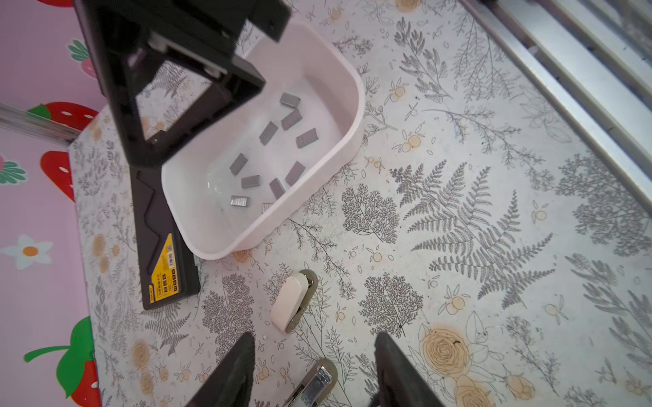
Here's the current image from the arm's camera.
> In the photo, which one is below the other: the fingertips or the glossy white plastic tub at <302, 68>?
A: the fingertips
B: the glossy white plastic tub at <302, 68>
A
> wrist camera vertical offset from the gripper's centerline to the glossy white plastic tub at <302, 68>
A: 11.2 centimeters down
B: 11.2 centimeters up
B
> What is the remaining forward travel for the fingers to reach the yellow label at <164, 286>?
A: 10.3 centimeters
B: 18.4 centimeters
B
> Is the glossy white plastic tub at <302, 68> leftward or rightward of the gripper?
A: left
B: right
A
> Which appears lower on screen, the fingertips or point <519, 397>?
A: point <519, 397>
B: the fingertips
A
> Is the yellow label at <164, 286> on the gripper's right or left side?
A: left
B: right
A
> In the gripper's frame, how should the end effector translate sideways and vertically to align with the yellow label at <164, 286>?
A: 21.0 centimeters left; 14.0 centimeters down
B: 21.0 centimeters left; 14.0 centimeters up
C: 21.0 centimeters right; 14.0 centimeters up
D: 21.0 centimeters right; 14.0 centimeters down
A
